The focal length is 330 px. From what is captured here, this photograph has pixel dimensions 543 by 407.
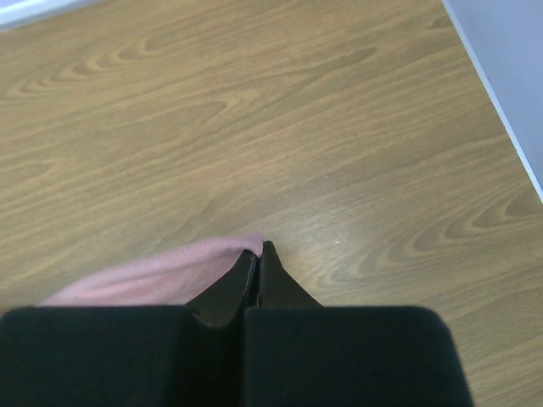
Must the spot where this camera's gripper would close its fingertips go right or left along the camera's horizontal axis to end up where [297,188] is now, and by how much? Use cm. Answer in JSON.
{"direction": "right", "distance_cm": 2.4}

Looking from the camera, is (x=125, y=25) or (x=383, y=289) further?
(x=125, y=25)

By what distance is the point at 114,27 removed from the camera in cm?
29.1

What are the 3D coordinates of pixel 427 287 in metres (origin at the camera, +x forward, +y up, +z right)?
(0.245, -0.060, 0.113)

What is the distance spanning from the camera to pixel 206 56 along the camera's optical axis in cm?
28.4

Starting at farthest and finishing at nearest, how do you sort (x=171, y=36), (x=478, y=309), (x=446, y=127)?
(x=171, y=36) > (x=446, y=127) > (x=478, y=309)

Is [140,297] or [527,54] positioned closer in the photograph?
[140,297]

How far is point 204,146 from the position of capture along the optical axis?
269 millimetres

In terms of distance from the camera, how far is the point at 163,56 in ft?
0.94

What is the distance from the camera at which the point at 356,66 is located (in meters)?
0.28

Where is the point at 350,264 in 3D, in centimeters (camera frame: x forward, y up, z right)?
(24.9, -4.5, 5.7)

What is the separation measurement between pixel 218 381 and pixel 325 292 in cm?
19.7

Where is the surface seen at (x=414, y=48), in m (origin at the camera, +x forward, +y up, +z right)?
(0.280, 0.133, 0.119)

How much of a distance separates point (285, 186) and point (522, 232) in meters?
0.18

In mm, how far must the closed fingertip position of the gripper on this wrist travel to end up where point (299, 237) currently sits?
108

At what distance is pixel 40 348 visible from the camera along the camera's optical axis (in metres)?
0.03

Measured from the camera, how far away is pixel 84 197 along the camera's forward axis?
26.4 cm

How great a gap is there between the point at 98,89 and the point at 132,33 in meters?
0.06

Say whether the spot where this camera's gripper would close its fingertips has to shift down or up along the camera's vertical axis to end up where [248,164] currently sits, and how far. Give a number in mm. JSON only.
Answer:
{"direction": "up", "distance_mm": 52}

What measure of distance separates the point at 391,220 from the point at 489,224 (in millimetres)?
75

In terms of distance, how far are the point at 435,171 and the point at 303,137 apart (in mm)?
108

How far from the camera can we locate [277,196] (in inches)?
10.24

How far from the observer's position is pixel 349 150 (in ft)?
0.87

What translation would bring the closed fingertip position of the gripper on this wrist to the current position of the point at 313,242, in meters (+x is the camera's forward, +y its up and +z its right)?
(0.104, -0.009, 0.036)

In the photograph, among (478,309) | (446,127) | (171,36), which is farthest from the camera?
(171,36)

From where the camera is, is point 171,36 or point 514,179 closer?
point 514,179

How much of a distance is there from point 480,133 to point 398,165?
0.07 meters
